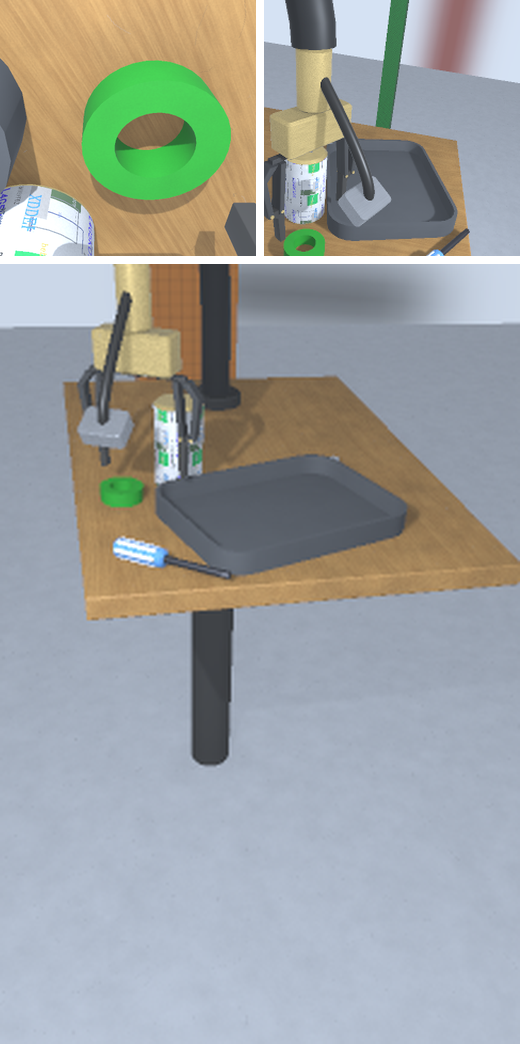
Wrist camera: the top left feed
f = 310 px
The axial distance from the jaws to the roll of tape is 0.028 m.
With the gripper as reference, the roll of tape sits to the right.
